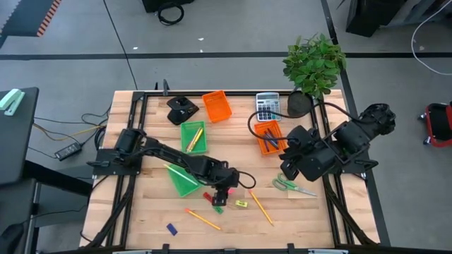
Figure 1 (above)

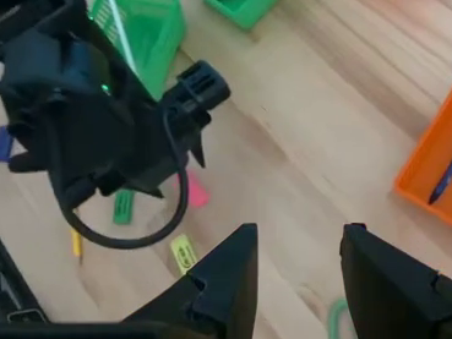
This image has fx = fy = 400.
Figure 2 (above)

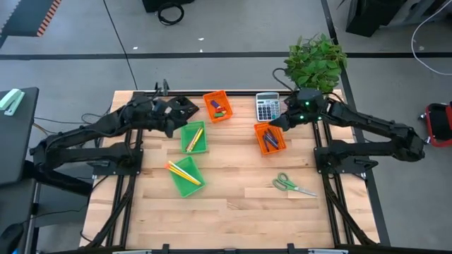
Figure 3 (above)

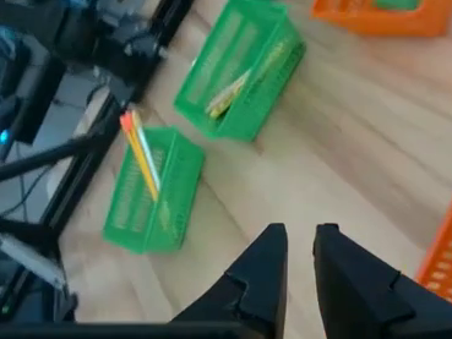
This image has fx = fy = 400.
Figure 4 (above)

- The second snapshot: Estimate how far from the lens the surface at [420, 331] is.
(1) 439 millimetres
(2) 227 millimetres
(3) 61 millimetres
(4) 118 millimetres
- 3
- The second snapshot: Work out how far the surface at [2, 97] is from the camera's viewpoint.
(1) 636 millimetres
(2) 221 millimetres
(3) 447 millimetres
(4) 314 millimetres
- 2
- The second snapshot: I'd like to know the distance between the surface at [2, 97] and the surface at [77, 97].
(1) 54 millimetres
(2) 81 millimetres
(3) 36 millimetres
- 3
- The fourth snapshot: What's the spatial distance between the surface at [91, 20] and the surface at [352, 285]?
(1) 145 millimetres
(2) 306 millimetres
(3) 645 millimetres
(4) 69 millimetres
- 3
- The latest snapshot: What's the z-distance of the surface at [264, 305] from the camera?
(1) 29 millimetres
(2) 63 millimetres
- 2
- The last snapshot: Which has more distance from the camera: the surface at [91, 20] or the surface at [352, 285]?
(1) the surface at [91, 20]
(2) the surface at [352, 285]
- 1
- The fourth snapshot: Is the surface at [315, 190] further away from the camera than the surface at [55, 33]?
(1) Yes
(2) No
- 2
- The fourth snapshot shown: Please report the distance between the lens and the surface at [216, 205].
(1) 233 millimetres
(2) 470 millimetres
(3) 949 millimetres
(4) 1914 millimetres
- 2
